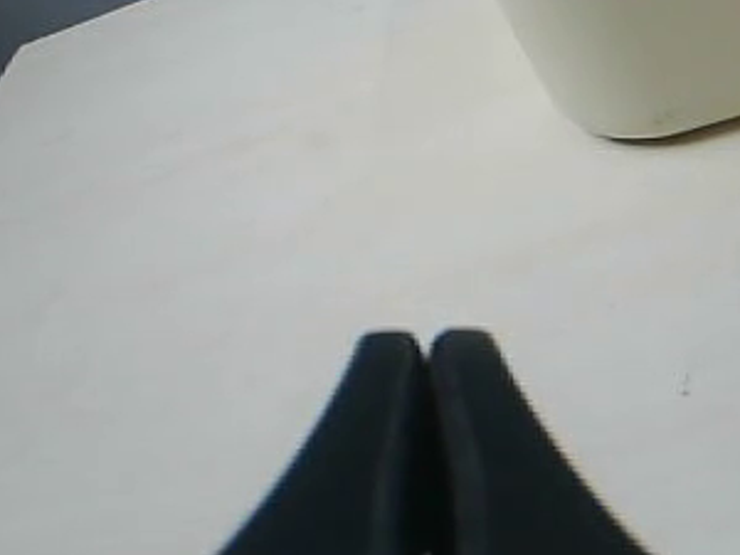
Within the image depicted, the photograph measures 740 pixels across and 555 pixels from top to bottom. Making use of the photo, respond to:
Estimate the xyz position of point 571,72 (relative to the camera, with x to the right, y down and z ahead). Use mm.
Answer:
(73, -74, 433)

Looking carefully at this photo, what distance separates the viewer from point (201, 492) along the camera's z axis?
427mm

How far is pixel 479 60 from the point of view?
0.542m

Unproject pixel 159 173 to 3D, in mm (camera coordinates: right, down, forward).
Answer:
(-103, -51, 597)

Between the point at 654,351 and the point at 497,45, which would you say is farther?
the point at 497,45

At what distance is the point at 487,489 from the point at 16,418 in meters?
0.445

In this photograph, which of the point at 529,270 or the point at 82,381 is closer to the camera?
the point at 529,270

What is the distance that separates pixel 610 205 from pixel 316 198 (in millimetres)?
140

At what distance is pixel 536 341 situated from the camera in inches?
15.84

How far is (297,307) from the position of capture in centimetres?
47.4

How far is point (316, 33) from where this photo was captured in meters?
0.633

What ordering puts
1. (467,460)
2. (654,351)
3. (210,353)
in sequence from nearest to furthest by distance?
(467,460), (654,351), (210,353)

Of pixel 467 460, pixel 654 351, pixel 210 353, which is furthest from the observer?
pixel 210 353

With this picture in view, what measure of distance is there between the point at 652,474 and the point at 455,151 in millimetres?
191

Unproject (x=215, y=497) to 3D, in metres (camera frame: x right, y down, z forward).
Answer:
(-0.051, 0.072, 0.422)

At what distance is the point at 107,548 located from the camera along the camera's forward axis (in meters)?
0.428

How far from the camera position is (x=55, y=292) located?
561 millimetres

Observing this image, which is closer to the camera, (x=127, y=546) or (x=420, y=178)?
(x=127, y=546)

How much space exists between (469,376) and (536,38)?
33.7 cm

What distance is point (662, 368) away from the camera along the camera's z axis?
0.372m

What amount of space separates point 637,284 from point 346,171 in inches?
6.53

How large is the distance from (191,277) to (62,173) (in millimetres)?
157

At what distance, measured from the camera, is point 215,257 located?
1.717 feet
